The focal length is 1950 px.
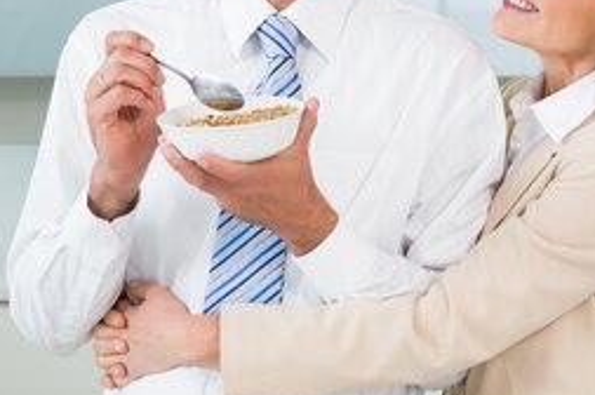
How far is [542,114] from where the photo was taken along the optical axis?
2.33 meters

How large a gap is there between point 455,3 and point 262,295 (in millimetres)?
2165

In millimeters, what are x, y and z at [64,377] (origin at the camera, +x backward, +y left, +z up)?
(-4214, 500, -387)

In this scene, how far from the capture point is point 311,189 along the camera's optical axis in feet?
6.92

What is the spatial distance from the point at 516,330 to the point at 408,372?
13cm

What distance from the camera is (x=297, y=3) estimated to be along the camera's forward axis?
2.32 metres

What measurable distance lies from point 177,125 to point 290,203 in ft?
0.53

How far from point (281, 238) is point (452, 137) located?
0.27 meters

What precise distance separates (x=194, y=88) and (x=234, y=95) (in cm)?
5

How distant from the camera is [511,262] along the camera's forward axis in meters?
2.21

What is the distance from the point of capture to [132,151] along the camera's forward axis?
2099mm

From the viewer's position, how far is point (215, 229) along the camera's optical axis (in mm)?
2287

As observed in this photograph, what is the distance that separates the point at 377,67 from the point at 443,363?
384 millimetres

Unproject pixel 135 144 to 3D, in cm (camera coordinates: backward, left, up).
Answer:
(-210, 17, 6)

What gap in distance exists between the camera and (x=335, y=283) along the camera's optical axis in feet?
7.18

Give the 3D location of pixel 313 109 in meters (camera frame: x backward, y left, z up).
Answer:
(-2.06, -0.02, 0.09)

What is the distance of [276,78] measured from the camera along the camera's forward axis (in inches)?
90.3

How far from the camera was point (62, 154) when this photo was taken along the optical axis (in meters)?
2.29
